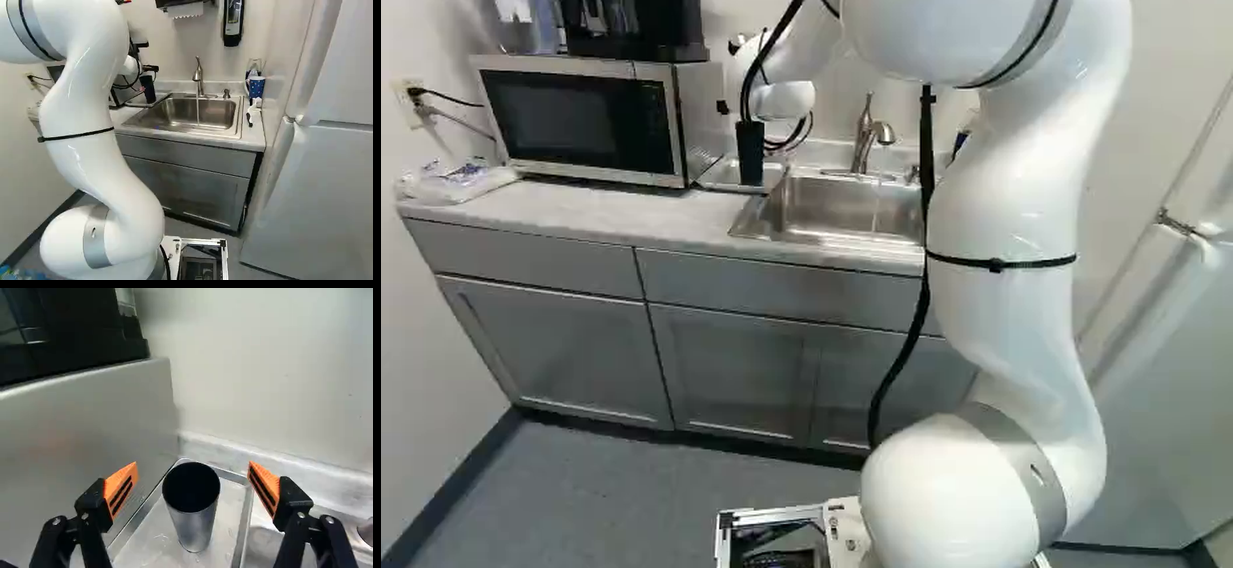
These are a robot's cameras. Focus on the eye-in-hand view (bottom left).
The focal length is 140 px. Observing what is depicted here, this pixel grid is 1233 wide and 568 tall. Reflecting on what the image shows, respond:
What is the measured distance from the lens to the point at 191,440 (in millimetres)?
454

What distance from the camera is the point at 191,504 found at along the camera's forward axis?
285 millimetres

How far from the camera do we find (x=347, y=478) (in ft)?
1.018

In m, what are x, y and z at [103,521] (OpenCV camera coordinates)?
(-0.072, 0.071, 0.112)

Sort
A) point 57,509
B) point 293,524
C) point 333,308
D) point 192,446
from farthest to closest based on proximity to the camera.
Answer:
point 192,446
point 333,308
point 57,509
point 293,524

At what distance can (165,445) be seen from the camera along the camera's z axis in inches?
14.26

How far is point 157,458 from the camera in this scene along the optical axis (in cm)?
34.5

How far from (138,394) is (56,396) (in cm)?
11.5

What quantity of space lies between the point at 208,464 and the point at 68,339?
39.8 cm

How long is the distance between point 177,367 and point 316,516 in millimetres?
505

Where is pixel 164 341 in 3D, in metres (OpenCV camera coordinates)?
(-0.069, -0.239, 0.358)

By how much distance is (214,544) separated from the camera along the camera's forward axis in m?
0.282

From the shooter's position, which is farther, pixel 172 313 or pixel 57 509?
pixel 172 313

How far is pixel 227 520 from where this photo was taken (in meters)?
0.320

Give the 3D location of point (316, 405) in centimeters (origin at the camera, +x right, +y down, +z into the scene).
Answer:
(26.5, -6.1, 28.9)

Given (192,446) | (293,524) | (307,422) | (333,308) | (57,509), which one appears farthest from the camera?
(192,446)

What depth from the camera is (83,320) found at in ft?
0.575

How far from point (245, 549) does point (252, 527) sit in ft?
0.236

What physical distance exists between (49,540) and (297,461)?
1.476 feet

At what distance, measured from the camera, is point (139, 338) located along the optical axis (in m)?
0.264

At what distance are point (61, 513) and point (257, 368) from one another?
415 mm

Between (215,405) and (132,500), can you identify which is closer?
(132,500)

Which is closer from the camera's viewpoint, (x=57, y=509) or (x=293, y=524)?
(x=293, y=524)
